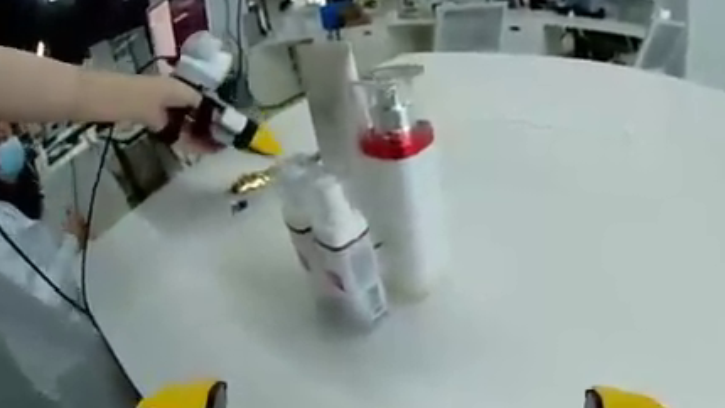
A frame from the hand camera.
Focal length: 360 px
The smaller bottle seen at x=353, y=289 measures 3.5 cm across.
